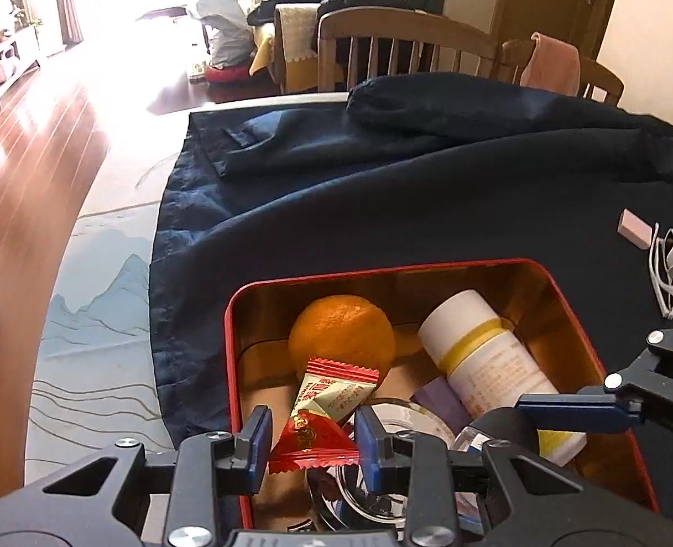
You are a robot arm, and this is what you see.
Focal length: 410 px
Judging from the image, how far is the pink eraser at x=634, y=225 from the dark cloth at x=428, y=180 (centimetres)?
Around 25.9 cm.
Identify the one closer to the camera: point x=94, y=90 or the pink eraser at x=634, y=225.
The pink eraser at x=634, y=225 is nearer the lens.
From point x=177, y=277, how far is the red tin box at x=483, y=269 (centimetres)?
Just about 19.2 cm.
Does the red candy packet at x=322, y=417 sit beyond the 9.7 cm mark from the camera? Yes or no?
yes
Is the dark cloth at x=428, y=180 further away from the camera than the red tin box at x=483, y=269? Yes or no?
yes
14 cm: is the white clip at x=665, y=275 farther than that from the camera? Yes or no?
yes
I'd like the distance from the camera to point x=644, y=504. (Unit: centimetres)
Approximately 13.5 cm.
